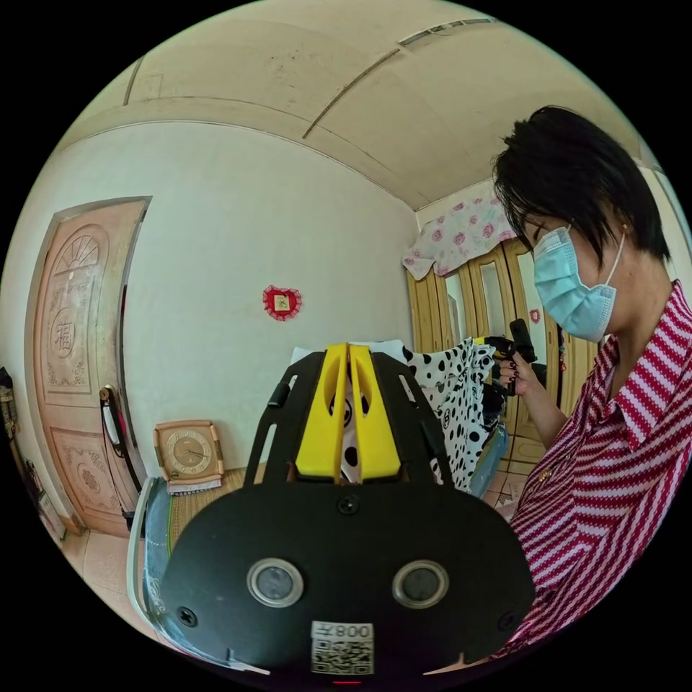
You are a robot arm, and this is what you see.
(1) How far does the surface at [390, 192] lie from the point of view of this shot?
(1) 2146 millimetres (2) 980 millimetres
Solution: 1
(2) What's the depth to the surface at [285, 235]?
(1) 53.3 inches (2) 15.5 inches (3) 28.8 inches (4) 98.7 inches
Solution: 1
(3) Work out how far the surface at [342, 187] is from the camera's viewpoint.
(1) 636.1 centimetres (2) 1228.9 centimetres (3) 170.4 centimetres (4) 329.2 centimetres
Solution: 3
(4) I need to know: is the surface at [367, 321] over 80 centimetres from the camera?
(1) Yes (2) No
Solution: 1
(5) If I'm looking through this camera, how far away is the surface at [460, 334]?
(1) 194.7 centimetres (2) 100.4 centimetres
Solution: 1
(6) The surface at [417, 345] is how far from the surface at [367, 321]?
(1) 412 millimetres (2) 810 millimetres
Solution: 2
